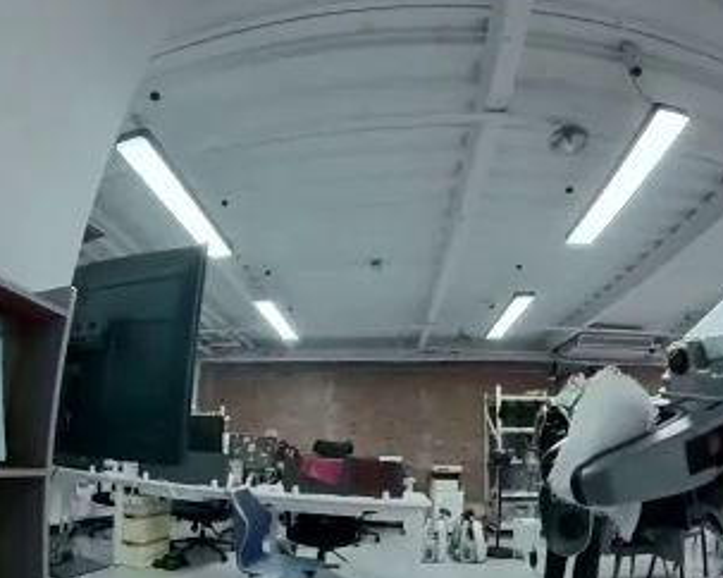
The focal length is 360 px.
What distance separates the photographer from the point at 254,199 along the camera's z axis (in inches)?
109.21

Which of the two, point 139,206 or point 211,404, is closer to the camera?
point 139,206

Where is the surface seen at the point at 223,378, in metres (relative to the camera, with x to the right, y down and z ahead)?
(-1.981, 1.230, 4.807)

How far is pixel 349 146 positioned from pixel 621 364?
5123 millimetres

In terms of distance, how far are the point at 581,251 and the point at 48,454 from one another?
4001mm

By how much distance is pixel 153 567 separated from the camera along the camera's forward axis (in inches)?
79.64

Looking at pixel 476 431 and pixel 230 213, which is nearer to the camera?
pixel 230 213

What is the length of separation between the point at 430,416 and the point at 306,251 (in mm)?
2830

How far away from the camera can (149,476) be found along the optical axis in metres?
2.180

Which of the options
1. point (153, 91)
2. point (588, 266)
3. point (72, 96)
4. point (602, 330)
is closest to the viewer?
point (72, 96)

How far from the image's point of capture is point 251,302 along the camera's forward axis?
147.13 inches

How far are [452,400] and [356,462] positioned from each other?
2.978 meters

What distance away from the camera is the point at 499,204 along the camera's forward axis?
288.7cm

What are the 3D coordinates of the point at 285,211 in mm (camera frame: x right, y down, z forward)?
(-594, -636, 2930)

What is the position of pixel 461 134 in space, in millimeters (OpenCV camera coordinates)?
(625, -967, 2301)

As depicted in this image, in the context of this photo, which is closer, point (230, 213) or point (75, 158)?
point (75, 158)

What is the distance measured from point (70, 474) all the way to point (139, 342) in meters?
2.619

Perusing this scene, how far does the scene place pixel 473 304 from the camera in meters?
4.537

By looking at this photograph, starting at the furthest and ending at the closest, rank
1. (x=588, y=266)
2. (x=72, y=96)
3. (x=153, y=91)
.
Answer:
(x=588, y=266) > (x=153, y=91) > (x=72, y=96)

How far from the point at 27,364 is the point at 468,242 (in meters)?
3.323

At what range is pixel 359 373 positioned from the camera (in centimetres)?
493.6

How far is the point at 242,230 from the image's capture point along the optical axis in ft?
10.263

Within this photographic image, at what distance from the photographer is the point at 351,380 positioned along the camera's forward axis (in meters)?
4.894
